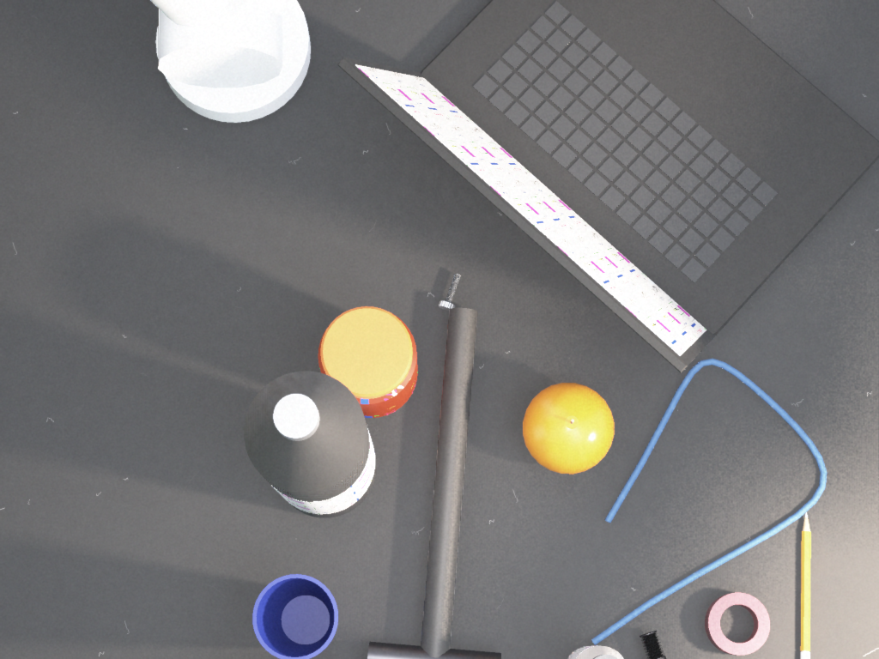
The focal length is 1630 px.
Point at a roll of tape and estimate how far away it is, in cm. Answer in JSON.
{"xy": [756, 614], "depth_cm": 135.9}
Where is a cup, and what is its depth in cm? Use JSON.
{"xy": [295, 617], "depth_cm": 137.2}
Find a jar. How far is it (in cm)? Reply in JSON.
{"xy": [371, 359], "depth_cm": 131.1}
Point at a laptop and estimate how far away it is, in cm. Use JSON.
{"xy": [636, 149], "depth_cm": 144.4}
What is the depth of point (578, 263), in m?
1.23
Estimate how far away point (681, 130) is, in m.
1.45
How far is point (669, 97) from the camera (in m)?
1.45
